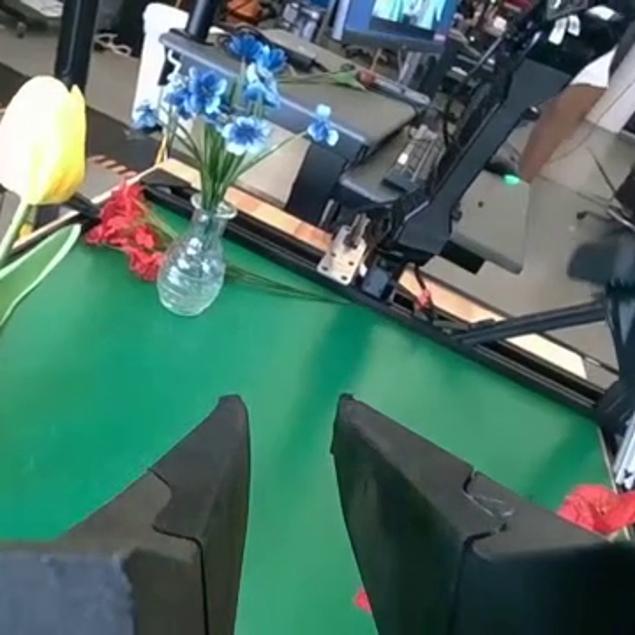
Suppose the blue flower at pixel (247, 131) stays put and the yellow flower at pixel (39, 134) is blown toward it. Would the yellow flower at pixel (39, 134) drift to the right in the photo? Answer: yes
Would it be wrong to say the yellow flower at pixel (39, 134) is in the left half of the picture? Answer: no
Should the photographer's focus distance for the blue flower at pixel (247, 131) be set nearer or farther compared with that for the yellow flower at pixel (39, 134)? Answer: farther
